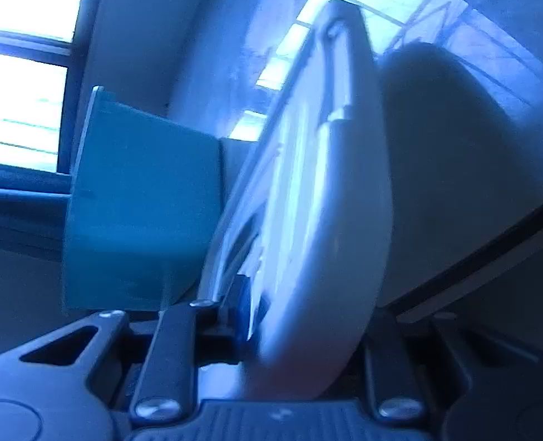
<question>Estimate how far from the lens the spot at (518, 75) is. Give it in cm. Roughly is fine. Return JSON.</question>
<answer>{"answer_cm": 14}</answer>
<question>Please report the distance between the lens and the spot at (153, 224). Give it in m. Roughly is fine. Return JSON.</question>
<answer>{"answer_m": 0.41}</answer>
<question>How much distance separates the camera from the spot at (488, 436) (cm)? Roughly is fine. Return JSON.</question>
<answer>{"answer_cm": 5}</answer>
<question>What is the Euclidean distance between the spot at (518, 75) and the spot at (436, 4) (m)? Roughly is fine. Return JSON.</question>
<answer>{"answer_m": 0.07}</answer>
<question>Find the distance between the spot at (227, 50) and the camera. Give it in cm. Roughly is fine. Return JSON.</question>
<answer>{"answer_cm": 58}</answer>
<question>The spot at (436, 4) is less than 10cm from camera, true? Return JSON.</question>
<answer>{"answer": false}</answer>
